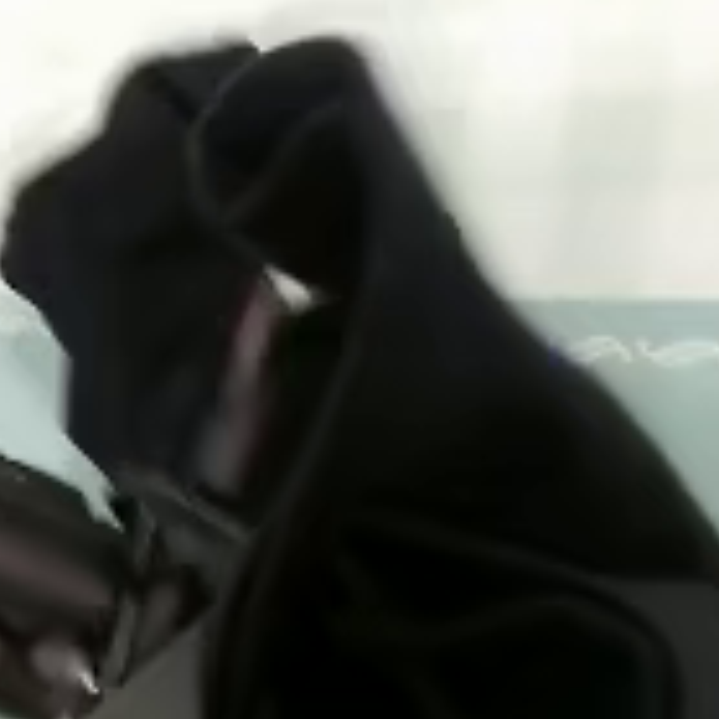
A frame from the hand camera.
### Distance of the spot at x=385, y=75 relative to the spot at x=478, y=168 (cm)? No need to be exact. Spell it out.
Seven centimetres

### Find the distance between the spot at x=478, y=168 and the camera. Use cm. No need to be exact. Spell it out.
Forty-eight centimetres

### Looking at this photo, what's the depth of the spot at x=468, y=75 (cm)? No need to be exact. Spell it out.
Fifty centimetres

